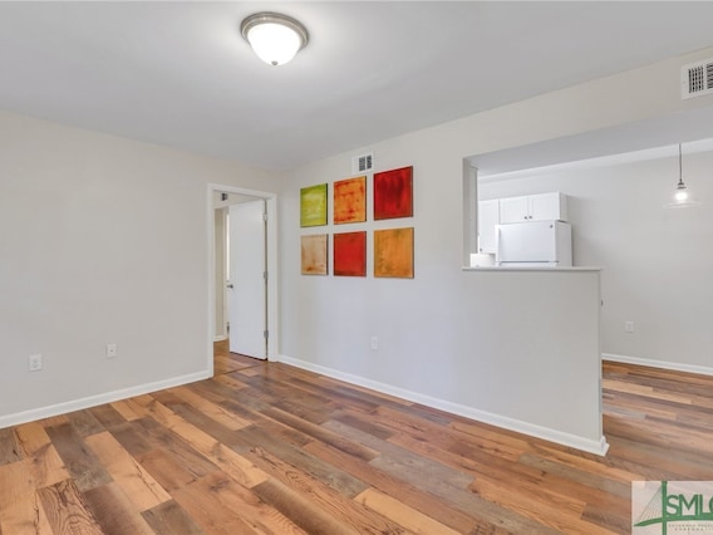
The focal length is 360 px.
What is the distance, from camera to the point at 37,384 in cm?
289

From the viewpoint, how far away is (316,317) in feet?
13.5

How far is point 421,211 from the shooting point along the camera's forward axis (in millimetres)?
3191

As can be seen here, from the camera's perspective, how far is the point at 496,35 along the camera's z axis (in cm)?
185

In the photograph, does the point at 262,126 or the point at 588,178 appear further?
the point at 588,178

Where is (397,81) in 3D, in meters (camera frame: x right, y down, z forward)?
(0.26, -1.18, 2.30)

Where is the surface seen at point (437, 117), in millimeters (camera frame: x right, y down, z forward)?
(643, -1189, 2888)

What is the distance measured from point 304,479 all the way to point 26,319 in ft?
8.25

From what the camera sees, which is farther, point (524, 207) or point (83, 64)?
point (524, 207)

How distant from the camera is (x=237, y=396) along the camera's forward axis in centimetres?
334

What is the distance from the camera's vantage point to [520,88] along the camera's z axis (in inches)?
94.7

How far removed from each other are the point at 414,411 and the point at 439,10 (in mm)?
2718

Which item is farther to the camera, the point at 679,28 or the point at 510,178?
the point at 510,178

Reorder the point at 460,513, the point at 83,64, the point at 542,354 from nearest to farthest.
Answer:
the point at 460,513, the point at 83,64, the point at 542,354

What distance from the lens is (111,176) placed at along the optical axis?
3270 millimetres

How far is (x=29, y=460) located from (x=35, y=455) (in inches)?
2.5

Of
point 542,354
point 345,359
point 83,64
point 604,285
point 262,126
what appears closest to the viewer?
point 83,64

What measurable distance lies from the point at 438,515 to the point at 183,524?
119 cm

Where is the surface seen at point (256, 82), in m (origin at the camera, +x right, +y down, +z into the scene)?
(-0.63, -1.16, 2.30)

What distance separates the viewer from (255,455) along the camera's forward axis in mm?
2306

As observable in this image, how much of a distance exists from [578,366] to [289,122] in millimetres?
2792

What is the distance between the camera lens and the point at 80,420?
9.33ft

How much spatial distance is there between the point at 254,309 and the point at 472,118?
3.35 meters
